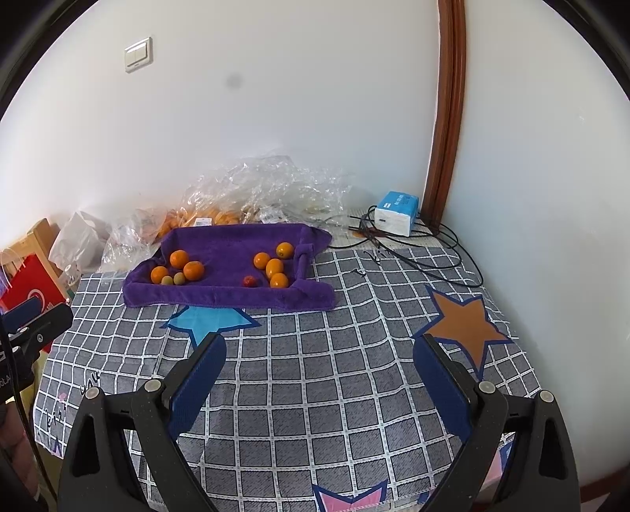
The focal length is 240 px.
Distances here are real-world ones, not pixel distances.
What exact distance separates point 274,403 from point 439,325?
0.271m

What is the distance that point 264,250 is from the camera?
1.637 ft

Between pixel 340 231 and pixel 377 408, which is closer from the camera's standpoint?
pixel 377 408

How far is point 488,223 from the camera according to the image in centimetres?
45.7

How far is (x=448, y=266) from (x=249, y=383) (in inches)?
17.47

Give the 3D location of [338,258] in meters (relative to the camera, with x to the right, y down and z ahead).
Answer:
(0.037, -0.018, 0.477)

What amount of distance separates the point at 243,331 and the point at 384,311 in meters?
0.219

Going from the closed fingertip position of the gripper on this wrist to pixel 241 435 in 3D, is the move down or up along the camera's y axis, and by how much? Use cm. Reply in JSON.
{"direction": "down", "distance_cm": 16.0}

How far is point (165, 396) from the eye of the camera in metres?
0.061

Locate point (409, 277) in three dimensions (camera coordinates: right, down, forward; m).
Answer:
(0.171, 0.019, 0.440)

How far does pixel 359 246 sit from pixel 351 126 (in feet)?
1.039

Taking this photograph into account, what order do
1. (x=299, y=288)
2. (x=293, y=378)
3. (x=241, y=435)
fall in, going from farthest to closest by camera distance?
(x=299, y=288) > (x=293, y=378) > (x=241, y=435)

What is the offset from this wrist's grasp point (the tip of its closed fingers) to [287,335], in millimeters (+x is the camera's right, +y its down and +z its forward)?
(-48, 63, 215)

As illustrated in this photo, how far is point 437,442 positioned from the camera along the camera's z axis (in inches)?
7.94

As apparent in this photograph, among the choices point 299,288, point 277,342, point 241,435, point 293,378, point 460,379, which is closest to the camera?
point 460,379

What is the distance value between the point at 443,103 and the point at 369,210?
0.374 metres

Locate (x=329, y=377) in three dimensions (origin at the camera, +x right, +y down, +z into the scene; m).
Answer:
(0.013, 0.141, 0.289)

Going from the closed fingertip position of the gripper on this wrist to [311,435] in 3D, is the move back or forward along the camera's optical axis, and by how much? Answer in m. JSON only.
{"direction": "forward", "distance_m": 0.101}

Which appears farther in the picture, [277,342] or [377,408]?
[277,342]

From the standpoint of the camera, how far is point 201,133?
50.7 cm

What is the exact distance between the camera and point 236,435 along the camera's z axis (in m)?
0.223

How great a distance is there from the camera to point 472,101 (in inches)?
15.95

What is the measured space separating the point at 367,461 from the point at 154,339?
35.6cm

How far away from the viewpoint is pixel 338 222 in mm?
582

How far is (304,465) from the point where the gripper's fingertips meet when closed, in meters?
0.198

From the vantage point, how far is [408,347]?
315 mm

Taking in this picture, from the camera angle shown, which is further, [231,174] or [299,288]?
[231,174]
